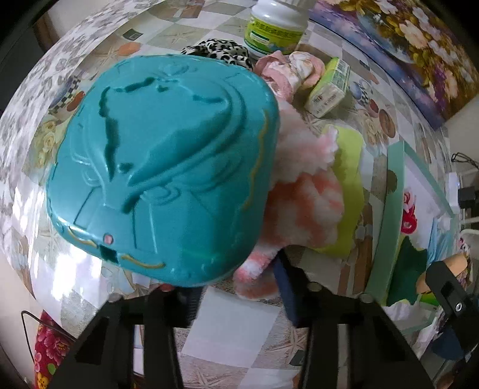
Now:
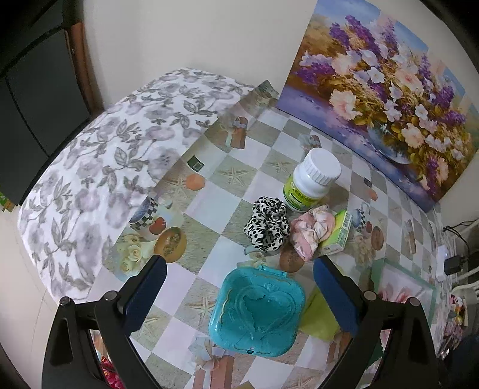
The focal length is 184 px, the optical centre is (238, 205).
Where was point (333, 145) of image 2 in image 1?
[315, 26]
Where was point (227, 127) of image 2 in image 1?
[179, 5]
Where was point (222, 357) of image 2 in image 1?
[148, 288]
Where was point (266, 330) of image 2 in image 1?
[142, 171]
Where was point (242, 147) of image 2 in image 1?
[195, 17]
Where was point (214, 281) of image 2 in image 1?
hidden
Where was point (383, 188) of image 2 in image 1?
[385, 78]
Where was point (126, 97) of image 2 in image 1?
[78, 23]
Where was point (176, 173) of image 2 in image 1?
[107, 47]
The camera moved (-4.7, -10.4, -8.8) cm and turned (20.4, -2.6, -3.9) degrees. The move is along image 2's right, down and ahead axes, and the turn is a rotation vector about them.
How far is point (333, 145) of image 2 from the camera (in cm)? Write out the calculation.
In image 1: (315, 26)
Lens distortion: too large to triangulate
Depth by eye: about 39.0 cm
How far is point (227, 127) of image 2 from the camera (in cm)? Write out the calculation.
In image 1: (179, 5)
Lens distortion: too large to triangulate
Depth by eye: about 34.2 cm
